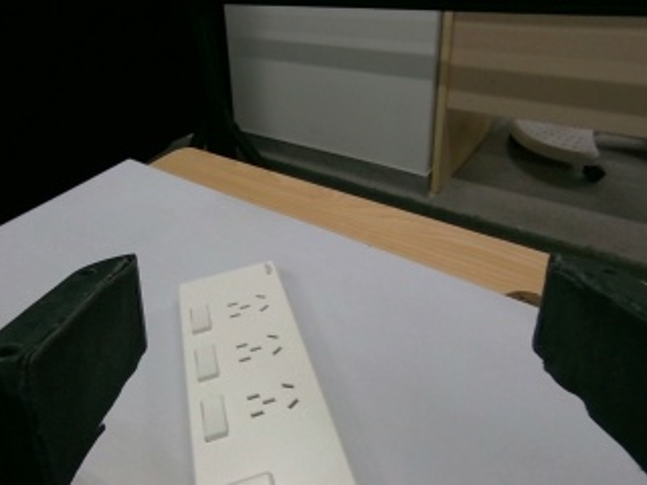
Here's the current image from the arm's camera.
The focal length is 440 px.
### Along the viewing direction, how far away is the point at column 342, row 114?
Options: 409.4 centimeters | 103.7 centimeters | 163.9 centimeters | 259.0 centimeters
163.9 centimeters

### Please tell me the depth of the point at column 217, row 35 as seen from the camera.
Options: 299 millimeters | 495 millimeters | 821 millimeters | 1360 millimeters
1360 millimeters

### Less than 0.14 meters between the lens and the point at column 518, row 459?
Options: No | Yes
No

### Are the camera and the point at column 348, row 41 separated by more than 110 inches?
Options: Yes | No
No

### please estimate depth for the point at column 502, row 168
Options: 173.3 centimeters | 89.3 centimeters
173.3 centimeters

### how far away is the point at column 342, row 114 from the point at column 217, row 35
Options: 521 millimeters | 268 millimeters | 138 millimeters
521 millimeters

